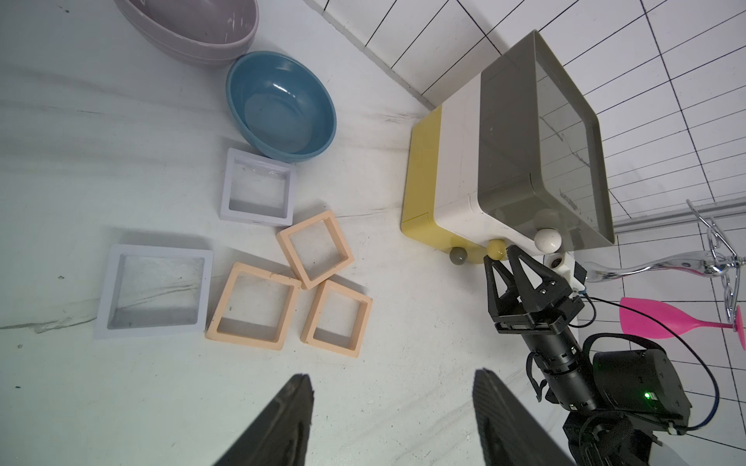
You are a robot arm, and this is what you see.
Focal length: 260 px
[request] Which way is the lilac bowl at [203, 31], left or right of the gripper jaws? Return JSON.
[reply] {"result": "left"}
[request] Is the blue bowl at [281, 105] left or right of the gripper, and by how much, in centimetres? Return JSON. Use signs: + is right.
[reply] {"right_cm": -12.8}
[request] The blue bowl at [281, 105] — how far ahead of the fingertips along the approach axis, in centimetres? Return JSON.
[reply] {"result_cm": 29.5}
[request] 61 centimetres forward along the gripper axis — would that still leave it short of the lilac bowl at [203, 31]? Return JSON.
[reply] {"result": false}
